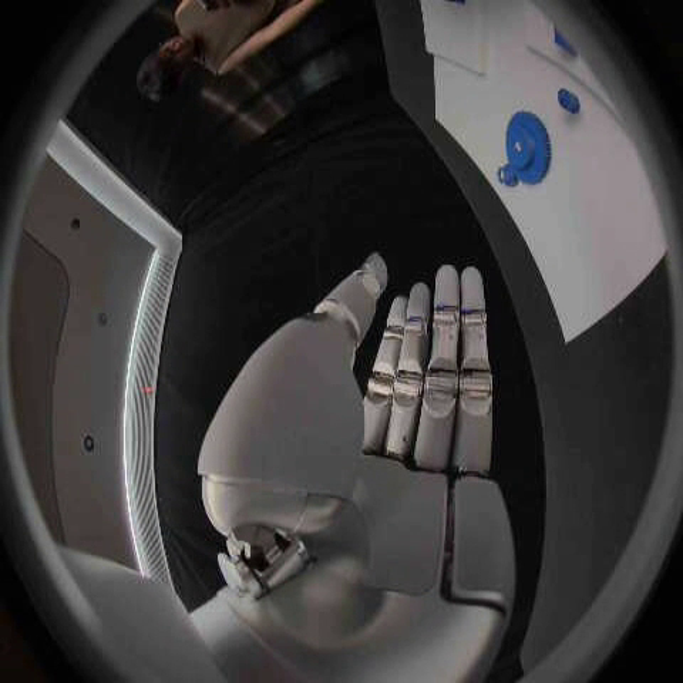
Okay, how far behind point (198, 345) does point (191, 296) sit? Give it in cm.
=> Estimated 11.5 centimetres.
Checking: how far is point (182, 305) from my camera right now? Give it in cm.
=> 87.2 centimetres from the camera.
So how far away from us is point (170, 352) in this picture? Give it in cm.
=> Point (170, 352) sits about 82.9 centimetres away.
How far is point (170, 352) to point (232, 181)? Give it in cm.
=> 91.6 centimetres
